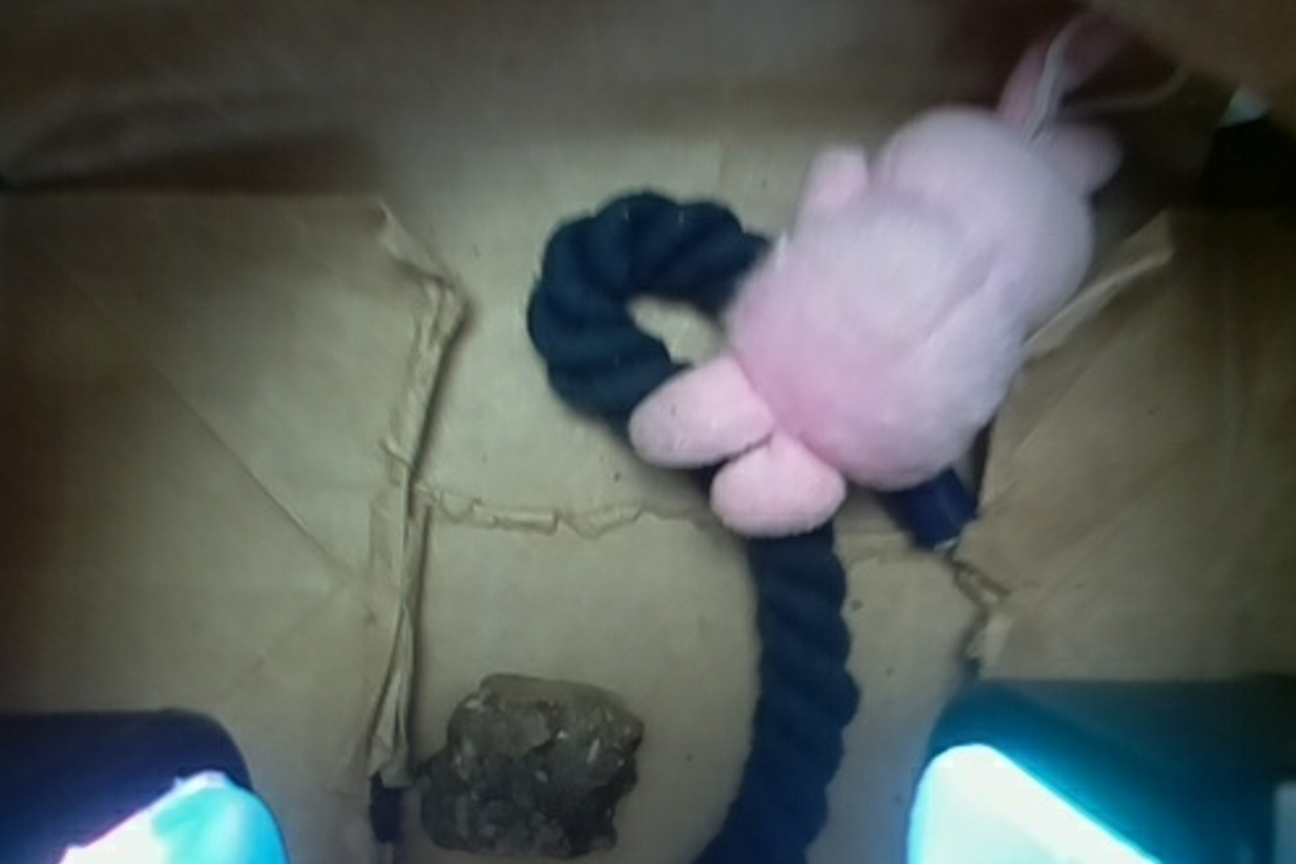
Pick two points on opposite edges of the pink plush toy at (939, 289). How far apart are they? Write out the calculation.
True span ≈ 3.8 cm
Edges: (805, 193), (1020, 347)
Span in the image = √((1020 - 805)² + (347 - 193)²) = 264 px
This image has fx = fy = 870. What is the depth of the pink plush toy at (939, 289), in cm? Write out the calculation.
Distance = focal length × true span / span in the image = 870 × 3.8 / 264 = 12.5 cm
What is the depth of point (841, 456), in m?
0.13
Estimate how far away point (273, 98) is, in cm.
16.0
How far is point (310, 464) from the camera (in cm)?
16.3
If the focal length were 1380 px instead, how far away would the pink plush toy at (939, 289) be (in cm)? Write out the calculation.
Distance = focal length × true span / span in the image = 1380 × 3.8 / 264 = 19.9 cm
